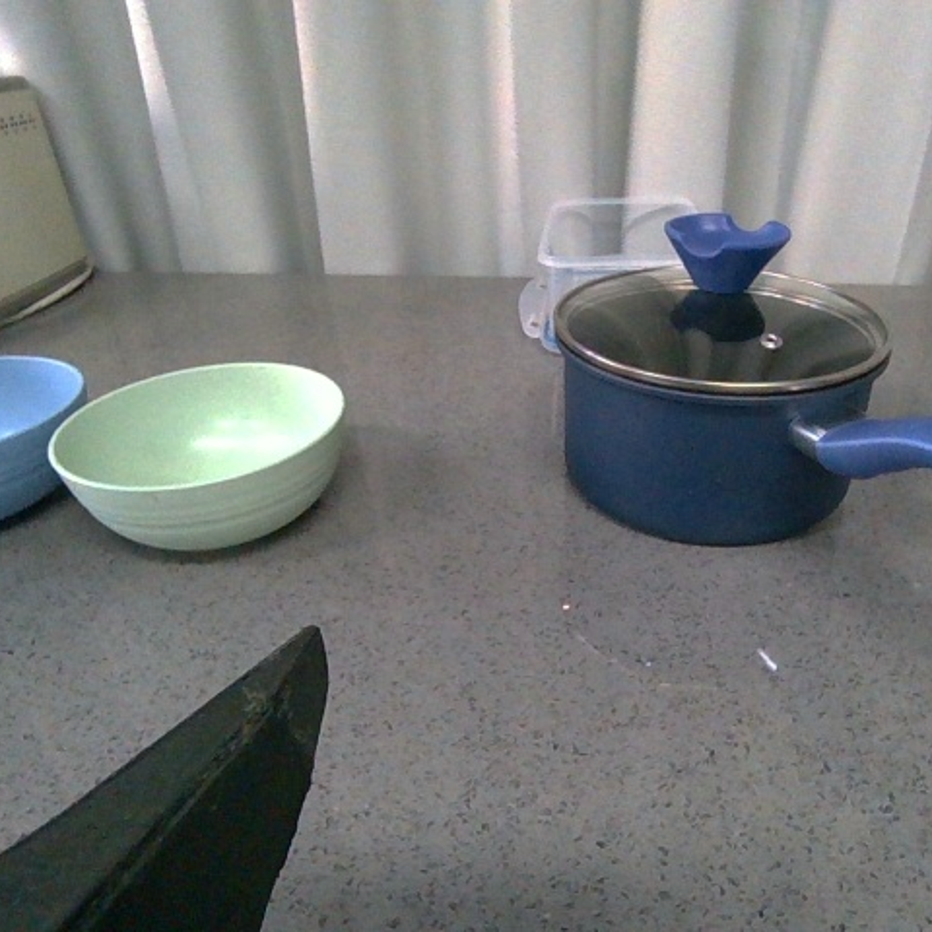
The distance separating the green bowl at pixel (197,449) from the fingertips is 40.1 centimeters.
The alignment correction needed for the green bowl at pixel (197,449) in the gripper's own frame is 21.9 centimeters to the left and 13.6 centimeters down.
